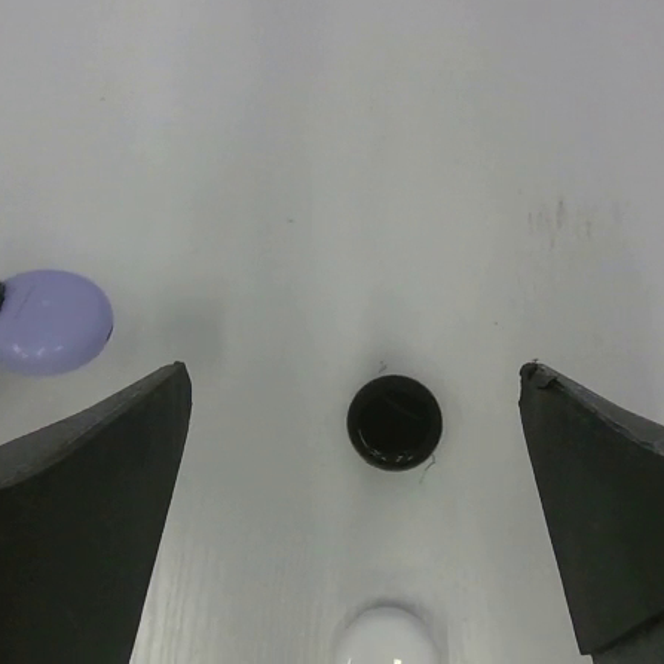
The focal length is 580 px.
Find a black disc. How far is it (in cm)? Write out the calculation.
Pixel: (394, 422)
Endpoints: (360, 389), (429, 457)
Size in pixels = sqrt((429 - 360)^2 + (457 - 389)^2) = 97 px
Physical size: about 4.9 cm
Depth = focal length * physical size / size in pixels = 580 * 4.9 / 97 = 29.3 cm
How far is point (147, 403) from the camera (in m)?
0.119
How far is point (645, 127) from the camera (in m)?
0.393
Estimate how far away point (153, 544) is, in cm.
12.3
